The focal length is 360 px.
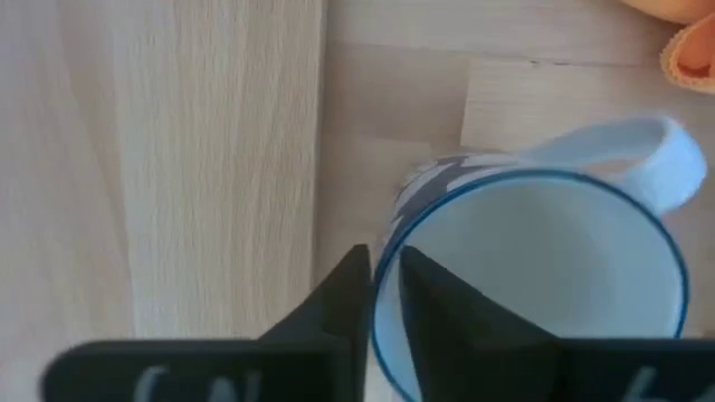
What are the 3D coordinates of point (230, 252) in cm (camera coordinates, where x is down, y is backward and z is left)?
(2.5, -17.1, 5.9)

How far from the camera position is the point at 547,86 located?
7.33 inches

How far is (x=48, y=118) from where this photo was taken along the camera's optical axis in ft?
0.531

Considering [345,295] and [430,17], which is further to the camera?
[430,17]

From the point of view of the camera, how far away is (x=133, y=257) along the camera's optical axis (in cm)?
17.5

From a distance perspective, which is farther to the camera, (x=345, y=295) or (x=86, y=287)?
(x=86, y=287)

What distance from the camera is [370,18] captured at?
18.4cm

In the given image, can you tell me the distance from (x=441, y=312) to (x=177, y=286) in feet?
0.496

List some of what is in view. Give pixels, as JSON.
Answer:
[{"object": "floral mug", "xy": [536, 279]}]

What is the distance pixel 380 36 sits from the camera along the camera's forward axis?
7.30 inches

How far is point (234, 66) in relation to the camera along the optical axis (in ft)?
0.496

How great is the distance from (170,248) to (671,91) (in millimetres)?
262

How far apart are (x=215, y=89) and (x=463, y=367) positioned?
0.142 metres

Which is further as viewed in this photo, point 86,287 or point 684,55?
point 86,287

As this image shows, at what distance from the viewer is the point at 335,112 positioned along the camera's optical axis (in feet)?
0.644

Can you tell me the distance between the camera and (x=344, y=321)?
61 millimetres

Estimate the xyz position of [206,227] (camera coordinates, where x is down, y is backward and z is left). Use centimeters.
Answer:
(1.3, -16.9, 7.0)

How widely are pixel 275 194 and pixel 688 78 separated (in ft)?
0.619
